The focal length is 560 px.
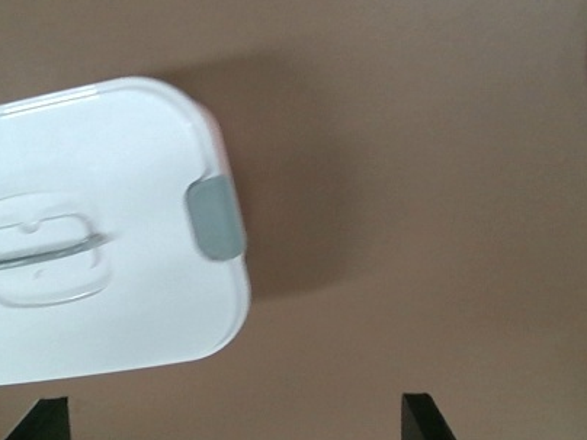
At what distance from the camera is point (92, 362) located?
19.00 inches

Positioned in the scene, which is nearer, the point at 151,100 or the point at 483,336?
the point at 151,100

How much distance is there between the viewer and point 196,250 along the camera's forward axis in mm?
442

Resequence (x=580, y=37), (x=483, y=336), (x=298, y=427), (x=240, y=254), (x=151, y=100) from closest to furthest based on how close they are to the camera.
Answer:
(x=151, y=100), (x=240, y=254), (x=580, y=37), (x=483, y=336), (x=298, y=427)

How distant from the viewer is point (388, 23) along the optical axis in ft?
1.727

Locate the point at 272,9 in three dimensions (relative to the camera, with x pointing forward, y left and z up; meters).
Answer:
(0.533, 0.020, 0.203)

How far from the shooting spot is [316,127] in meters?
0.560

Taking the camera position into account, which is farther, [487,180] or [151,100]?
[487,180]

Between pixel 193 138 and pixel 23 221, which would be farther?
pixel 23 221

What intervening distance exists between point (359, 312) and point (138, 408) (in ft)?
0.961

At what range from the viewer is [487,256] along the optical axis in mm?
579

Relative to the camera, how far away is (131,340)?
472 millimetres

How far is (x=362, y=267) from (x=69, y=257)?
293 mm

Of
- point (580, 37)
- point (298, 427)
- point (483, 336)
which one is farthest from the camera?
point (298, 427)

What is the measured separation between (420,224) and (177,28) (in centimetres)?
31.3

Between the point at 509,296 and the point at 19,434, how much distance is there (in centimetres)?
54.3

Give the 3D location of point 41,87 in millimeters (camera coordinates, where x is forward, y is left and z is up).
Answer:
(576, 265, 139)

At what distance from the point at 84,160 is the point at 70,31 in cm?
20.4

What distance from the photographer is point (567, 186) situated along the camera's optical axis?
55.2 cm

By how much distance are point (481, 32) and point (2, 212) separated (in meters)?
0.451

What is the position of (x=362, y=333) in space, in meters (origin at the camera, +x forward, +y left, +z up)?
(0.617, -0.074, -0.123)

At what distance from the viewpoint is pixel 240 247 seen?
444mm

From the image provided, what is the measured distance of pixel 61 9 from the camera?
551mm
